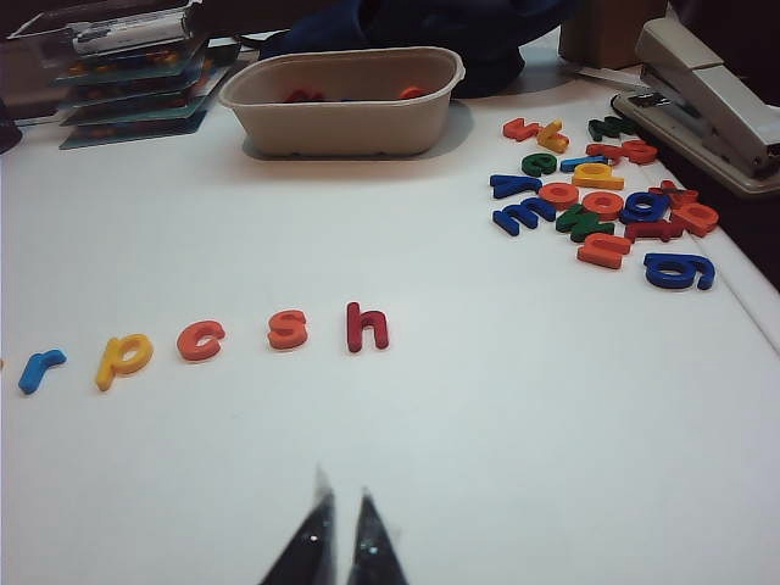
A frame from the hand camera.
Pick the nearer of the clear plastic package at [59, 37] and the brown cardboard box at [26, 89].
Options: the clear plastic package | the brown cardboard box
the clear plastic package
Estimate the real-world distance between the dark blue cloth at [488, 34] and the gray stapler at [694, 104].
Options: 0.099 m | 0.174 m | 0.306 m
0.174 m
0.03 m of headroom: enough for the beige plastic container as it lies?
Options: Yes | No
No
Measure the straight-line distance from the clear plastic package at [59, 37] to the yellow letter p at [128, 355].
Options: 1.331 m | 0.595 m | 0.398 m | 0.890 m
0.398 m
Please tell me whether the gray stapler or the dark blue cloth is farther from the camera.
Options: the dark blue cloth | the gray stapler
the dark blue cloth
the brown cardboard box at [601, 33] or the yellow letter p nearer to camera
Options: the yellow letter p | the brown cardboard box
the yellow letter p
